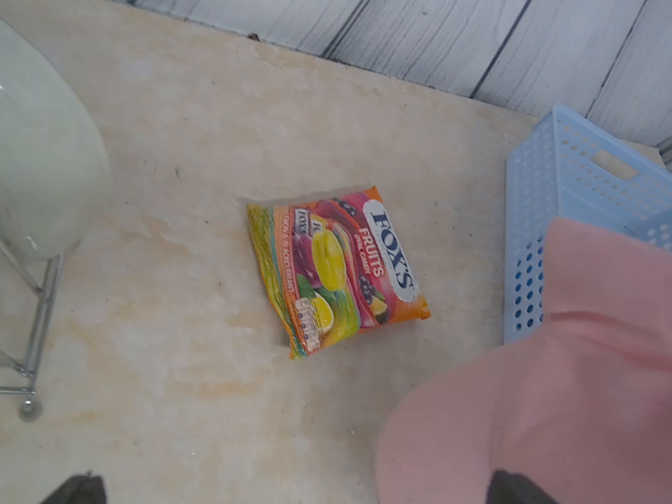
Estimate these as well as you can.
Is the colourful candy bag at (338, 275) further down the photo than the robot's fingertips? no
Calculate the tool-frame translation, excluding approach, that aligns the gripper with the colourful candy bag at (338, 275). 4.6 cm right and 8.5 cm down
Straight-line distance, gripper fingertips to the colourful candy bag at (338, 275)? 25.8 cm
